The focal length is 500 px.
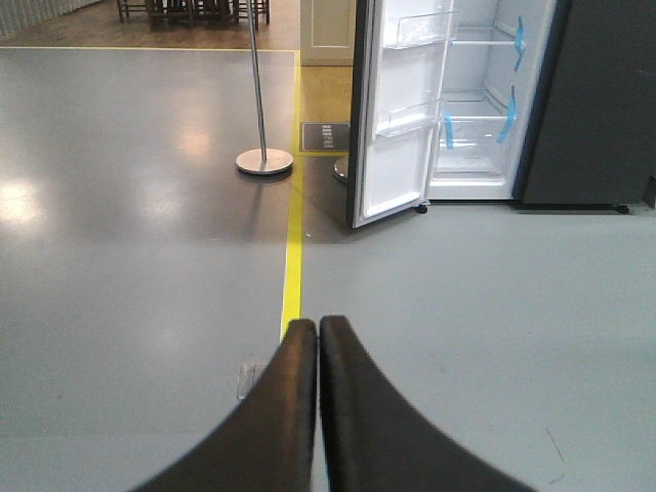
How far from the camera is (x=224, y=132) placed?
2785mm

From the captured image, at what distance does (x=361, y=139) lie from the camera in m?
1.633

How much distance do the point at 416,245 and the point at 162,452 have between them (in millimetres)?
1065

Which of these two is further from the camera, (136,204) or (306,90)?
(306,90)

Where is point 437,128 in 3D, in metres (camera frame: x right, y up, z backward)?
(0.434, 0.344, -1.811)

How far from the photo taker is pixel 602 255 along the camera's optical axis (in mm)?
1747

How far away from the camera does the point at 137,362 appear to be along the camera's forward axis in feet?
4.336

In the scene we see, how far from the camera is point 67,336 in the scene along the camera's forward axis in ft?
4.612

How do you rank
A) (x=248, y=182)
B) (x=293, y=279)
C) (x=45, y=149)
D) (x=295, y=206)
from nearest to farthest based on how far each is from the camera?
(x=293, y=279)
(x=295, y=206)
(x=248, y=182)
(x=45, y=149)

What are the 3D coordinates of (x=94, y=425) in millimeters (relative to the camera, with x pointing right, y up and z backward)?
(-498, -454, -1155)

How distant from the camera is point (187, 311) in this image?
1.495m

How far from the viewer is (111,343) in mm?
1380

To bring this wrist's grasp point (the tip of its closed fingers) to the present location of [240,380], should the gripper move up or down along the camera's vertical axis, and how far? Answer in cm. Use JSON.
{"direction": "down", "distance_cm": 35.8}

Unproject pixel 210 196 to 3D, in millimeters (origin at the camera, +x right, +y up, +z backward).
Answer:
(-441, 120, -2128)

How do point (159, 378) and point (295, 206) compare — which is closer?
point (159, 378)

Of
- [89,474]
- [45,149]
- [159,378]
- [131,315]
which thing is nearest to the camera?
[89,474]

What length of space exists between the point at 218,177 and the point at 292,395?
2.263m

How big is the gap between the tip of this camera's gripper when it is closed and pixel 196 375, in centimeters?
124.9

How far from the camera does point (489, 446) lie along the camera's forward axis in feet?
3.634

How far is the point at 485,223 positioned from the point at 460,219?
9.1 cm

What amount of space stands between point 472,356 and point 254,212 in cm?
101.6

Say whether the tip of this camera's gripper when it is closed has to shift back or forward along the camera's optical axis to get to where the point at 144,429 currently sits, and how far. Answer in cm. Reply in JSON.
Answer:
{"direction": "forward", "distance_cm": 102.5}

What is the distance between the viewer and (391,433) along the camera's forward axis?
7.1cm

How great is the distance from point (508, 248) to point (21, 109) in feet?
9.629

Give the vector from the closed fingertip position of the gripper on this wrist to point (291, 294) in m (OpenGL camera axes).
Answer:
(-0.074, -0.185, -1.435)

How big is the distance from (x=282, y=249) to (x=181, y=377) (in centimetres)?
62.2

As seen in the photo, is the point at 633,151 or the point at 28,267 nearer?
the point at 28,267
